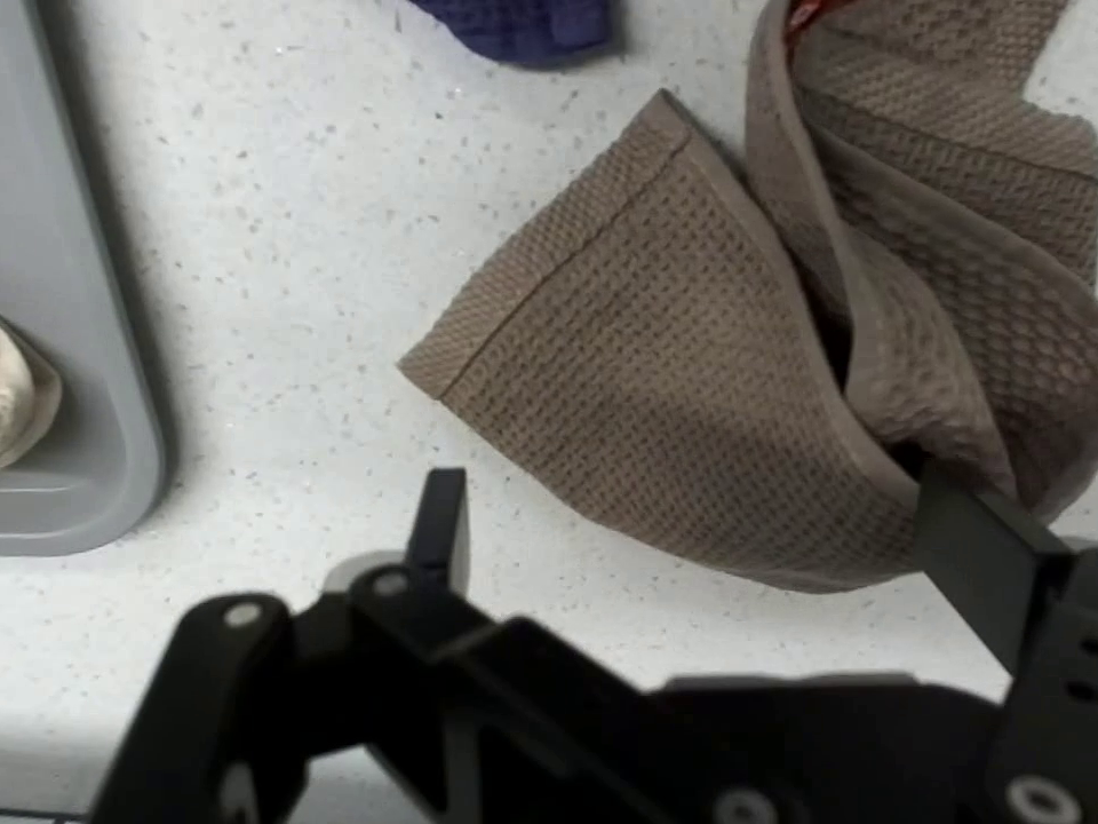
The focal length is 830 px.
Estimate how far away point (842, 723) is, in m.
0.09
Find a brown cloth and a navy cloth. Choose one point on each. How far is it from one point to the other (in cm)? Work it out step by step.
Brown cloth: pixel (708, 345), depth ≈ 23.8 cm
Navy cloth: pixel (535, 36), depth ≈ 21.6 cm
Gap across the image ≈ 9.2 cm
Depth gap = 23.8 - 21.6 = 2.2 cm
Total distance = sqrt(gap across the image^2 + depth gap^2) = sqrt(9.2^2 + 2.2^2) = 9.5 cm
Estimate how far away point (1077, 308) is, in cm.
20.8
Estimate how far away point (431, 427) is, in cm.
30.2
